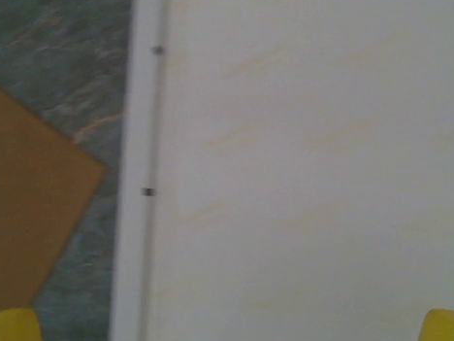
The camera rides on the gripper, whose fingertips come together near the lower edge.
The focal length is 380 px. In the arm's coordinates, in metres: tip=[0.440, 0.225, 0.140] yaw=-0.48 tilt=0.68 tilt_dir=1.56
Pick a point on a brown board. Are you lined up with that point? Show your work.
Brown board: at (4, 186)
Going straight down, the gripper lands at: (305, 279)
Error right in the image ≈ -0.214 m
Error up in the image ≈ 0.061 m
Image right, in the arm's axes = (cos(yaw), sin(yaw)) = (cos(-0.48), sin(-0.48)) = (0.887, -0.462)
Image up, in the arm's axes = (-sin(yaw), cos(yaw)) = (0.462, 0.887)
Move = error right * image right + error up * image up = -0.214 * (0.887, -0.462) + 0.061 * (0.462, 0.887) = (-0.162, 0.153) m
New position = tip + move = (0.440, 0.225) + (-0.162, 0.153) = (0.278, 0.378) m
Distance to move = sqrt((-0.162)^2 + 0.153^2) = 0.223 m
Lined up (within 0.02 m)? 0.223 >= 0.02, so no
